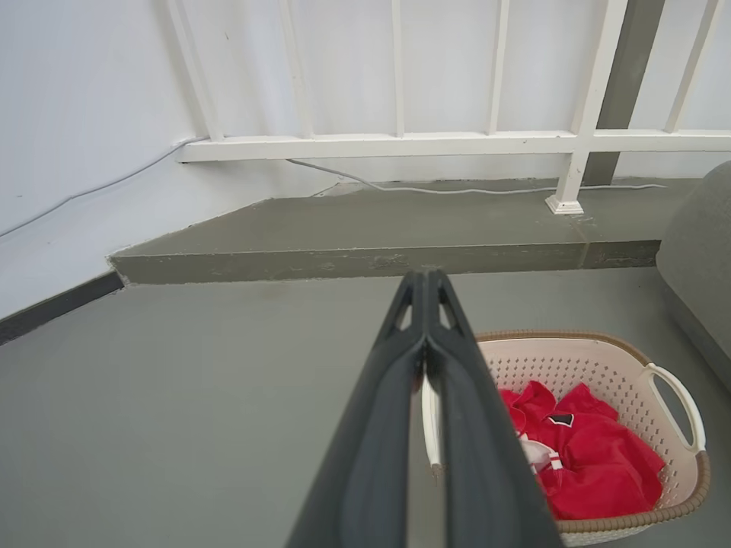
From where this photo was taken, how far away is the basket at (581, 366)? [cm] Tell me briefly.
The depth is 50.1 cm.
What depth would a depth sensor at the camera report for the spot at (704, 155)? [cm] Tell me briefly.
Depth: 92.5 cm.
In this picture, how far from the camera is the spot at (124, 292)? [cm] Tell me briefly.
The spot at (124, 292) sits about 85.5 cm away.
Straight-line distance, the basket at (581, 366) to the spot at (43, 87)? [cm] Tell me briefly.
It comes to 94.9 cm.
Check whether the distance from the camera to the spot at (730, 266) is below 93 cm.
yes
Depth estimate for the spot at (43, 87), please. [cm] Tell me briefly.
The spot at (43, 87) sits about 62.8 cm away.
